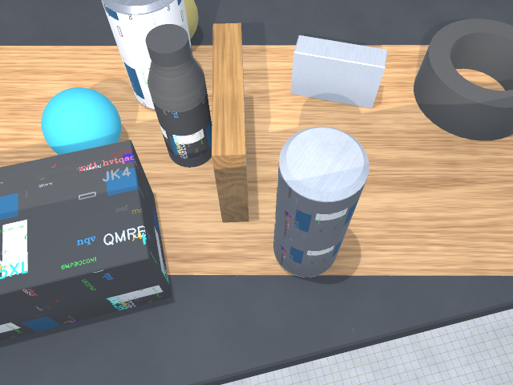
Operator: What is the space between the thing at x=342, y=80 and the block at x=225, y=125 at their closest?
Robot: 49 mm.
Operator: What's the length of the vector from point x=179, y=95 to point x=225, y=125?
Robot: 50 mm.
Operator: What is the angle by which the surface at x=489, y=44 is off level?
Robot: 90 deg.
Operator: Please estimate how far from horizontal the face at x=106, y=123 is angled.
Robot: 62 deg.
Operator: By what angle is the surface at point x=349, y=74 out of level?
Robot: 90 deg.
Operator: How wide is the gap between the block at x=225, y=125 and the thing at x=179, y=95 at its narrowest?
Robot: 7 mm.
